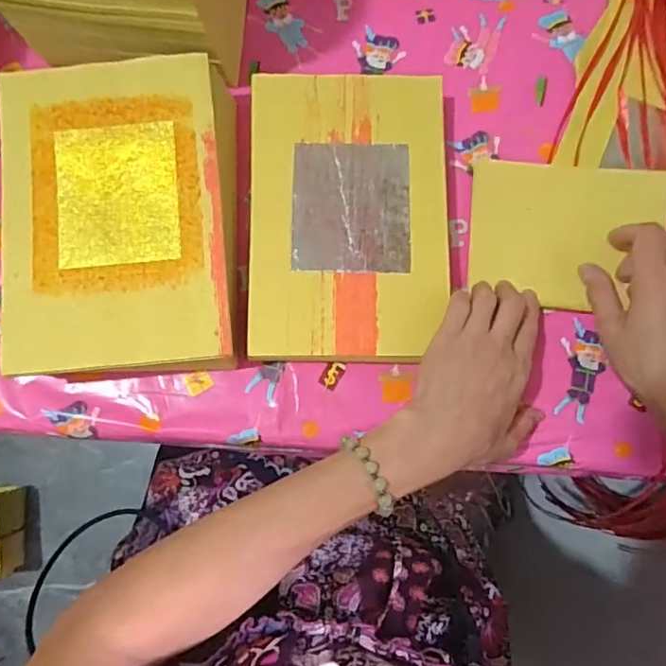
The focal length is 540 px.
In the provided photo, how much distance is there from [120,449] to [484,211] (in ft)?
3.206

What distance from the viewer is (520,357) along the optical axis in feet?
1.259

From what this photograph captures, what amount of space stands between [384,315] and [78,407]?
25.3 cm

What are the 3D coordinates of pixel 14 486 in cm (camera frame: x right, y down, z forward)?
(-66.3, 32.1, 111.0)

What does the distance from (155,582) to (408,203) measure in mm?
313

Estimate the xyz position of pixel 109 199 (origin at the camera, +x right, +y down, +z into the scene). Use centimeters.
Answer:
(-16.7, -10.0, 40.2)

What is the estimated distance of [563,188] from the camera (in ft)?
1.486

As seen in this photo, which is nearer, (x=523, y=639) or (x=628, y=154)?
(x=628, y=154)

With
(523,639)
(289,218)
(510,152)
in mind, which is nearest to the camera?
(289,218)

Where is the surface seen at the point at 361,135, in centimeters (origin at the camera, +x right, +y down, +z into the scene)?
(2.3, -15.7, 43.3)

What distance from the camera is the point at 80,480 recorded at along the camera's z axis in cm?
112.9

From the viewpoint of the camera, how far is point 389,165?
42.8 cm

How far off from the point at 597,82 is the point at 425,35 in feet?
0.506

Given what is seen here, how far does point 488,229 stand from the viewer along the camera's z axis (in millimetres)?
452

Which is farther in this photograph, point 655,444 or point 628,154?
point 628,154

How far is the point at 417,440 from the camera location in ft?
1.125

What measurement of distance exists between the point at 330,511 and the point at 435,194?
0.825 feet

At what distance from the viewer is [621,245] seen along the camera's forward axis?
42.5 centimetres

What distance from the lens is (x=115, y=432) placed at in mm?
426

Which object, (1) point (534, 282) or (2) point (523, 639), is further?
(2) point (523, 639)

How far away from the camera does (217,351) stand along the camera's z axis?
380 mm

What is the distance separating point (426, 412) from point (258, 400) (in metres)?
0.145

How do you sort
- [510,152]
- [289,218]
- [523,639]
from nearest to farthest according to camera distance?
[289,218]
[510,152]
[523,639]
